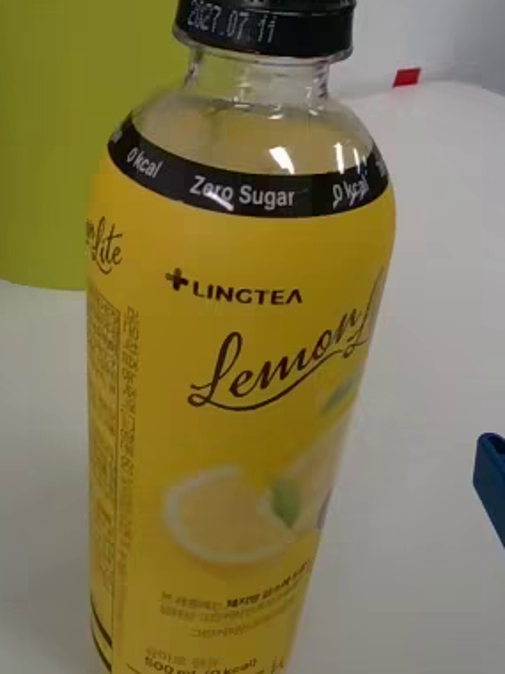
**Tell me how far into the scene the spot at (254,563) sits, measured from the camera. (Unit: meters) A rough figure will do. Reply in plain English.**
The estimated depth of the spot at (254,563) from the camera is 0.16 meters.

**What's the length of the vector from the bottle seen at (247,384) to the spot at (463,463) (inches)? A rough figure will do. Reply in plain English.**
A string stretched from the bottle seen at (247,384) to the spot at (463,463) would measure 8 inches.

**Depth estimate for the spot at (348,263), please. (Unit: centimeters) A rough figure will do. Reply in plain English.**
The estimated depth of the spot at (348,263) from the camera is 12 centimeters.

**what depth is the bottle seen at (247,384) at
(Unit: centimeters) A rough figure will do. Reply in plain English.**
The bottle seen at (247,384) has a depth from the camera of 13 centimeters.

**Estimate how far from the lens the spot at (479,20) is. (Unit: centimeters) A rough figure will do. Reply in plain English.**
The spot at (479,20) has a depth from the camera of 75 centimeters.

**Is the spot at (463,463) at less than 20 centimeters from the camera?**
No

